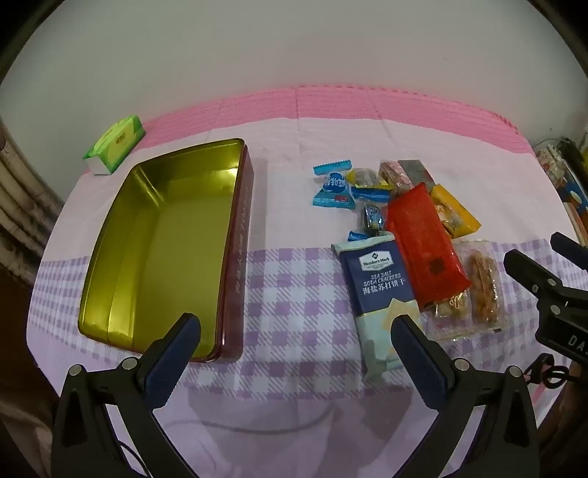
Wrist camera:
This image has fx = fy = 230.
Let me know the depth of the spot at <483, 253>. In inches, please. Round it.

Approximately 8 in

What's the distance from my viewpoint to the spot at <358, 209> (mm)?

Approximately 233 mm

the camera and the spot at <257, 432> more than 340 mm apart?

Nope

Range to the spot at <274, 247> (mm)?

Approximately 218 mm

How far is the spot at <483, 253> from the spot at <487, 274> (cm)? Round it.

Approximately 4 cm

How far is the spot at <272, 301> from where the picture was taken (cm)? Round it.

Approximately 19 cm

